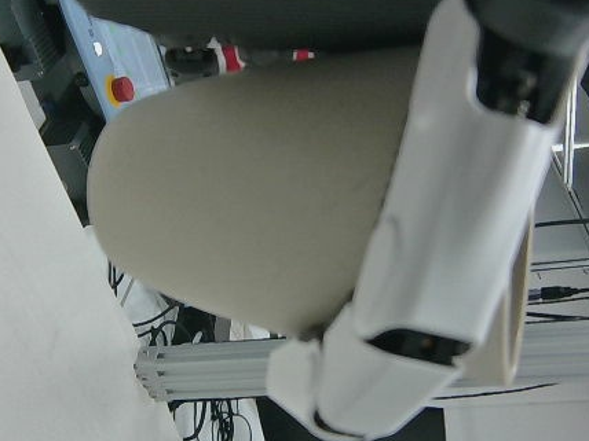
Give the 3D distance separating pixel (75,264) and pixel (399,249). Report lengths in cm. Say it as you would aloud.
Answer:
Fifty-eight centimetres.
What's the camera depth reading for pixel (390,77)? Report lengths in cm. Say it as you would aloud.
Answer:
Eleven centimetres.
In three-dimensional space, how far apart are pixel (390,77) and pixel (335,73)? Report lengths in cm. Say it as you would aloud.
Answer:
One centimetre.
